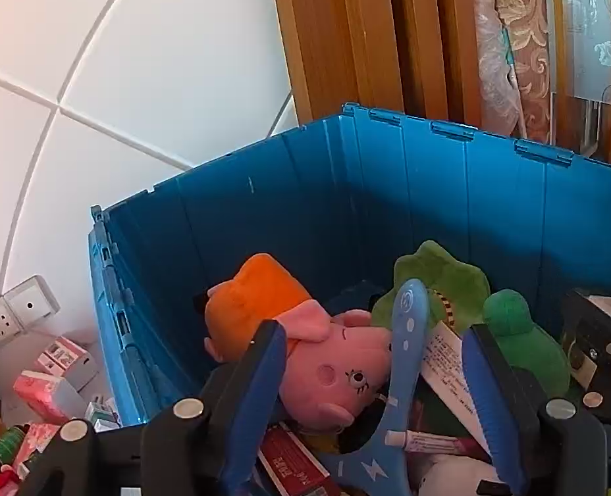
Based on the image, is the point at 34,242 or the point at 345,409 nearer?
the point at 345,409

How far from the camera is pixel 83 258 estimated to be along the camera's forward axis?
665 millimetres

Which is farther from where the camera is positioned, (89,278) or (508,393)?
(89,278)

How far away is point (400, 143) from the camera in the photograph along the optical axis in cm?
48.5

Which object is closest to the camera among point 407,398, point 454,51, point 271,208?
point 407,398

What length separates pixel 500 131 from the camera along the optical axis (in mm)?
929

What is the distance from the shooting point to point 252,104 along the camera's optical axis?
29.54 inches

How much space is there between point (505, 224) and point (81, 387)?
0.691 metres

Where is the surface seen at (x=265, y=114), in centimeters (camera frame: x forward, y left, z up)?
(77.3, 8.4, 26.1)

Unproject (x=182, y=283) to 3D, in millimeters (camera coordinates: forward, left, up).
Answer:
(532, 168, -48)

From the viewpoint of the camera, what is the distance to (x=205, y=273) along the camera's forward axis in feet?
1.793

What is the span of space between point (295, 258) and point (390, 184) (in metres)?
0.183

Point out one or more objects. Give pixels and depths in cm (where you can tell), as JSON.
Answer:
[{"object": "orange hood", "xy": [258, 298], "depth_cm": 36.9}, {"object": "blue crate", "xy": [504, 204], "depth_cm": 38.4}, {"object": "wall socket", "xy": [2, 309]}]

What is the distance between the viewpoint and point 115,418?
51.8 centimetres

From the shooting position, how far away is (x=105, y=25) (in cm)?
54.6

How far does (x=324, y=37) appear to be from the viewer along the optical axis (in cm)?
65.9

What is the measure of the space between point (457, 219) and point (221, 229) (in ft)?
1.000

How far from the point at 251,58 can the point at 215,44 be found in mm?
79
